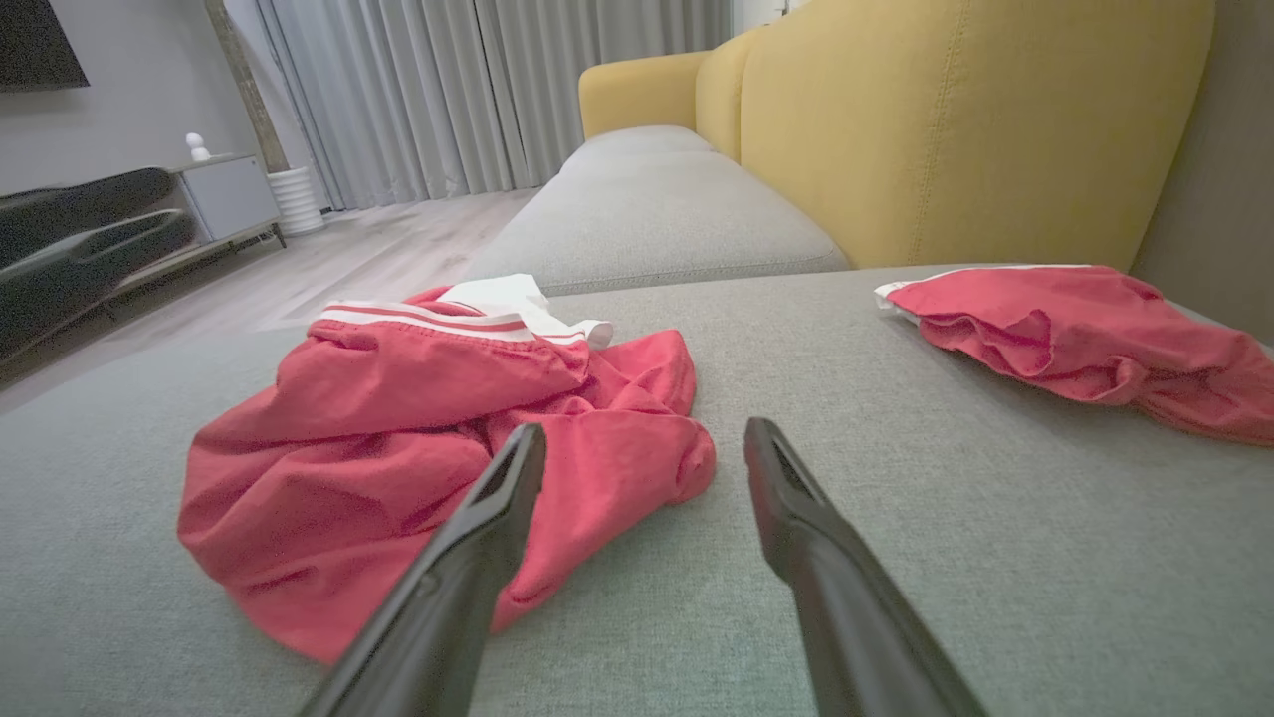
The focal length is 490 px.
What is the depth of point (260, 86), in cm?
297.1
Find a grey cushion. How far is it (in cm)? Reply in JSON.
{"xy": [1063, 524], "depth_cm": 19.4}
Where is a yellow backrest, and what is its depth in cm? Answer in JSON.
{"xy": [961, 125], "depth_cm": 50.8}
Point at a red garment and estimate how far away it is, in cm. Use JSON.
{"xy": [333, 469], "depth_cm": 18.2}
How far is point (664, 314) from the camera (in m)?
0.393
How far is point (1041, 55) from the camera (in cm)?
46.2
